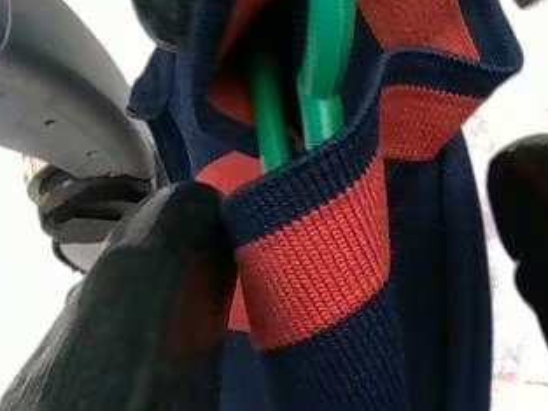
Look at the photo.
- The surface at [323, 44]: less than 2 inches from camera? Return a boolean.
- False
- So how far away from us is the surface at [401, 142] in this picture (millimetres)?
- 99 millimetres.
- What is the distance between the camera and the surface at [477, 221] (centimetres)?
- 11 centimetres.
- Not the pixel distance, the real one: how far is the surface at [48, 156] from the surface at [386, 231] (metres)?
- 0.35 metres.
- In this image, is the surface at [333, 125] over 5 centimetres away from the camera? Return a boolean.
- True
